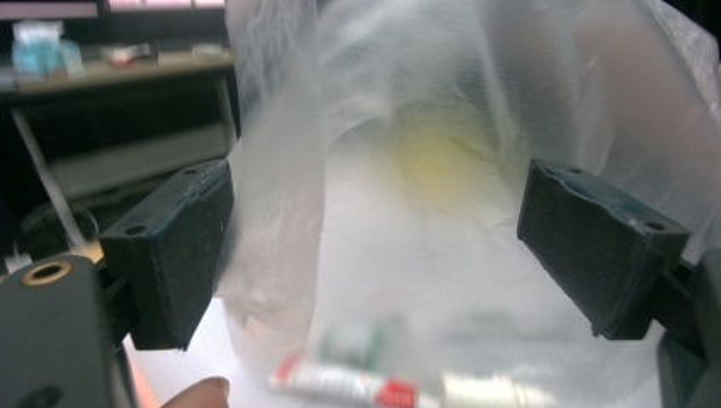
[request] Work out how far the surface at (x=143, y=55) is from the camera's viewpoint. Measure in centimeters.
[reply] 127.1 centimeters.
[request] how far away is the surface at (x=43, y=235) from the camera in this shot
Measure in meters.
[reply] I'd say 1.467 meters.
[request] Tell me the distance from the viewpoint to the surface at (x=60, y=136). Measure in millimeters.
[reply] 1370 millimeters, roughly.
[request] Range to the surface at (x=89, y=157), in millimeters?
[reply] 1459 millimeters, roughly.
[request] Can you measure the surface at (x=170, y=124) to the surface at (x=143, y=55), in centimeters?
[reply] approx 40.5 centimeters
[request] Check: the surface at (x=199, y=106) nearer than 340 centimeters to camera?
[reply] yes
